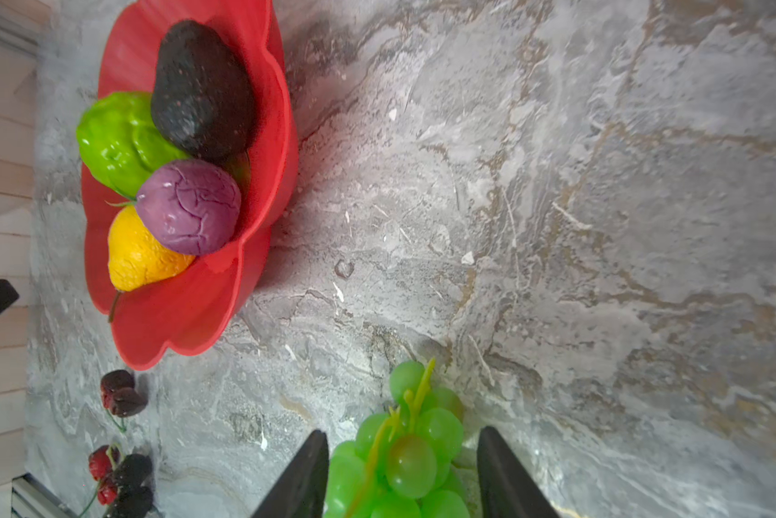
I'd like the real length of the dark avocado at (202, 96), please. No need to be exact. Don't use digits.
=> eighty millimetres
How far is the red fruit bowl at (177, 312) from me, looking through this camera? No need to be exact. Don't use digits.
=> two hundred twenty-seven millimetres
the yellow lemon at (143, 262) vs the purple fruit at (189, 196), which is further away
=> the yellow lemon
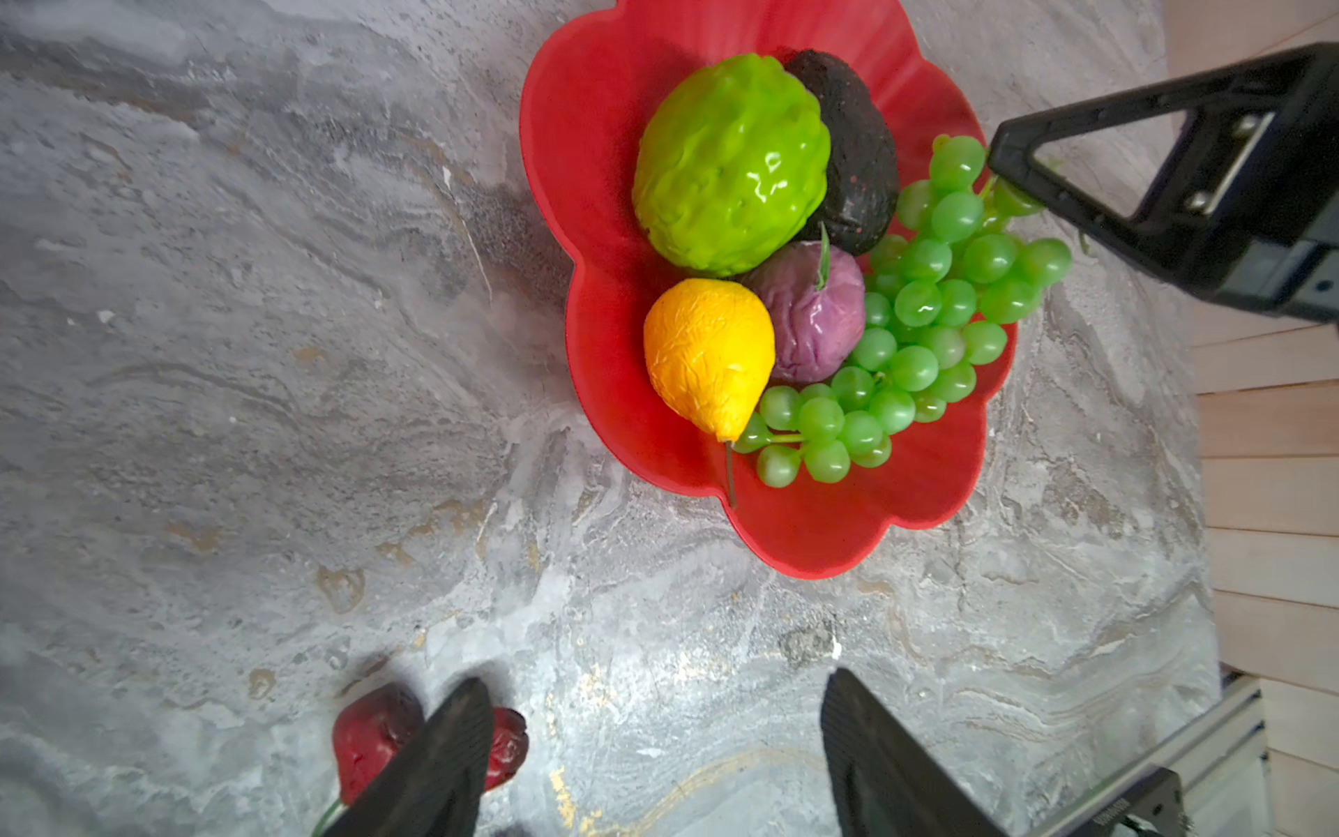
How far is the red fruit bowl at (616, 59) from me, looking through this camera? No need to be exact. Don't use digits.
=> one hundred seventy millimetres
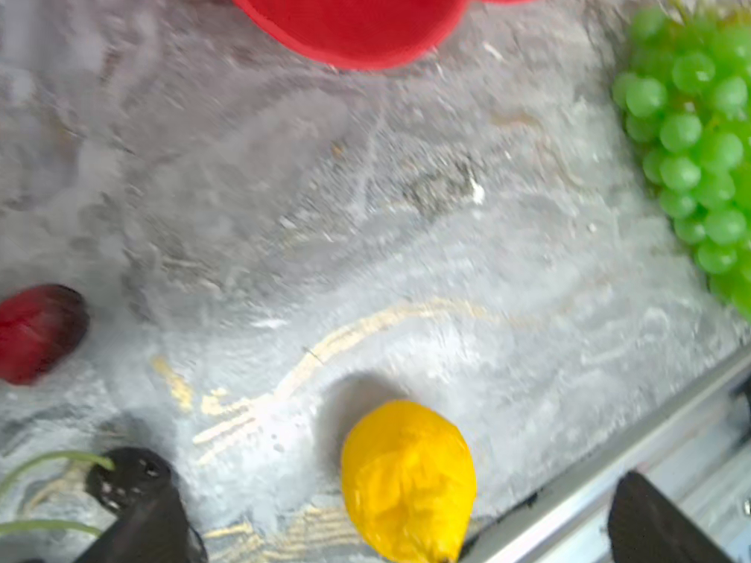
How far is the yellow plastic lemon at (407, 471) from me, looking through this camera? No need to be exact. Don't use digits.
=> one hundred seventy-six millimetres
